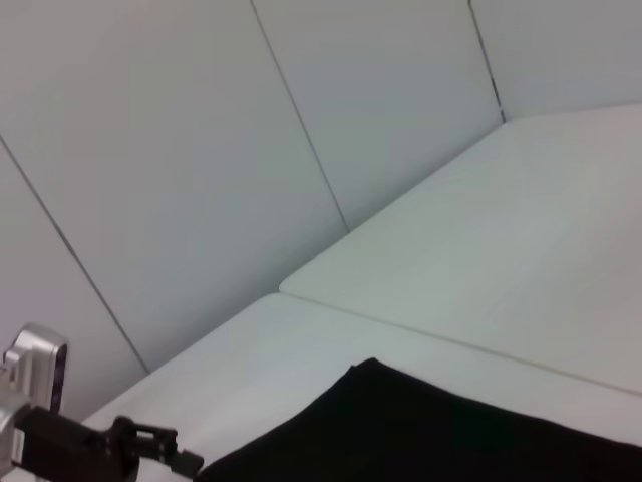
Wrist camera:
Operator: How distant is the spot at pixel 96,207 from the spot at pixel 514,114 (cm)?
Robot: Approximately 74.3 cm.
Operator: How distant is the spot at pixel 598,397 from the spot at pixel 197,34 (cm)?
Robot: Approximately 67.7 cm.
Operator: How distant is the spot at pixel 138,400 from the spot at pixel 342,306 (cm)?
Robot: Approximately 27.8 cm.
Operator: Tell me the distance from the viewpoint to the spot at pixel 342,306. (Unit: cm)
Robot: The spot at pixel 342,306 sits about 75.5 cm away.
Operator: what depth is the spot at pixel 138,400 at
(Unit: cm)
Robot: Maybe 76.0 cm.
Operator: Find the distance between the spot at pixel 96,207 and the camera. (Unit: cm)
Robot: Around 81.3 cm.
